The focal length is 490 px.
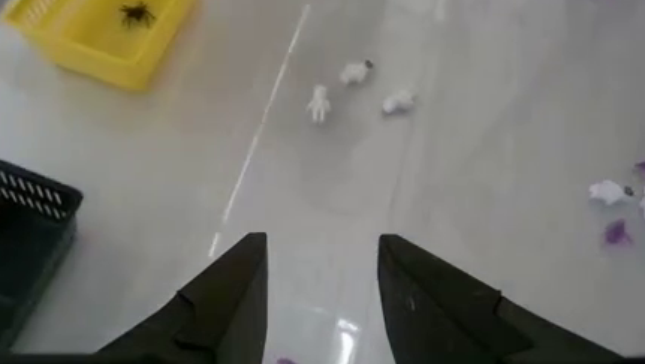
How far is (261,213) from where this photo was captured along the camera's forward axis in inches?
14.70

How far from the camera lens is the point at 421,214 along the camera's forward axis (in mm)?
395

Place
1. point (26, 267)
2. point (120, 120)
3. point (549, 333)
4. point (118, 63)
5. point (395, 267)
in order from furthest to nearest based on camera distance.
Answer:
point (120, 120), point (118, 63), point (26, 267), point (395, 267), point (549, 333)

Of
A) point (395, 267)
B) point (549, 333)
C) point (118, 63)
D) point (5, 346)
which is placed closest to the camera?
point (549, 333)

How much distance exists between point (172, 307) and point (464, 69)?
0.443 metres

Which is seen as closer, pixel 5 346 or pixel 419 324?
pixel 419 324

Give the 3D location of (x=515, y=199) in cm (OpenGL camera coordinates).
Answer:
(15.8, -1.5, -41.5)

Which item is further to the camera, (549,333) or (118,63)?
(118,63)

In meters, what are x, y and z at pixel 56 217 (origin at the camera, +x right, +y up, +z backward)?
(-0.191, -0.026, -0.332)

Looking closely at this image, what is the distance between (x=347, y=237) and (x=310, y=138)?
0.089 meters

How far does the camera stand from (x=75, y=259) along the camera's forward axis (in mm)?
335

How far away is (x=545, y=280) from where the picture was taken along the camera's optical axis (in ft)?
1.275

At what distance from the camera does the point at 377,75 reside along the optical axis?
447mm

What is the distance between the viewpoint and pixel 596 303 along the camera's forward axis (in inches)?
15.28

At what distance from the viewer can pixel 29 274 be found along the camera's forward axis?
32.0 centimetres

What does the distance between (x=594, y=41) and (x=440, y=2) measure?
0.161 m

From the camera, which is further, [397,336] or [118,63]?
[118,63]

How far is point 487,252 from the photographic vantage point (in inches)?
15.39

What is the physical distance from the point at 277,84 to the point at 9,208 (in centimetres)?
23.4

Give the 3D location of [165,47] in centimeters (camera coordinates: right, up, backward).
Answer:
(-13.8, 11.8, -41.3)

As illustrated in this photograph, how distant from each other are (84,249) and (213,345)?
32.3 cm

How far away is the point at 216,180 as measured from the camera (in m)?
0.378
